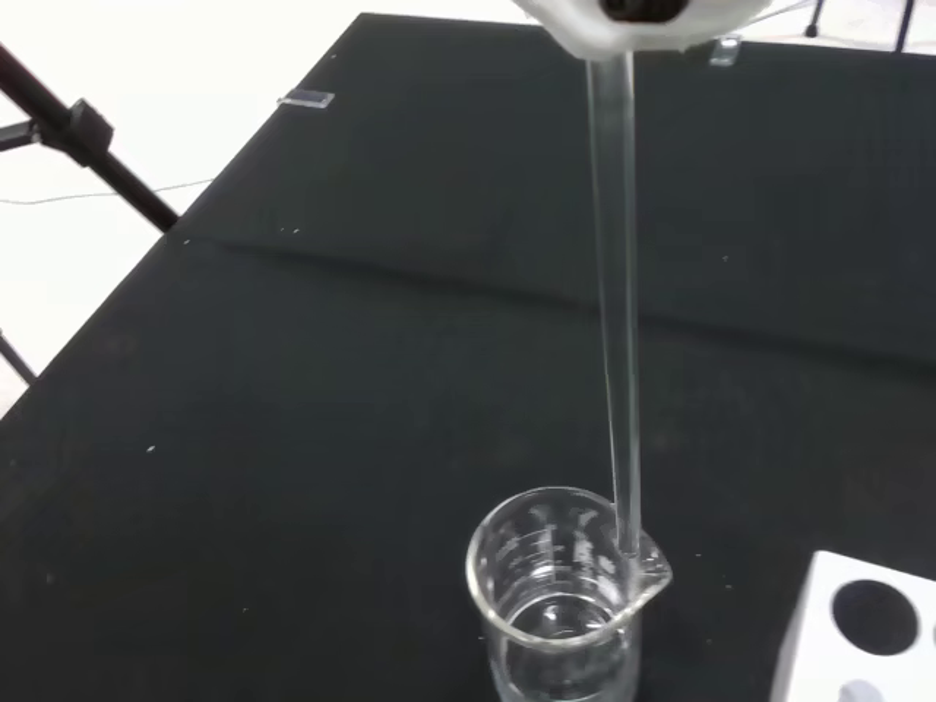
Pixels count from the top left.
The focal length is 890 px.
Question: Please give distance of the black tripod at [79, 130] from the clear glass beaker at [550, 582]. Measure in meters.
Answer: 0.487 m.

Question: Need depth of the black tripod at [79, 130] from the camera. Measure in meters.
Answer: 0.657 m.

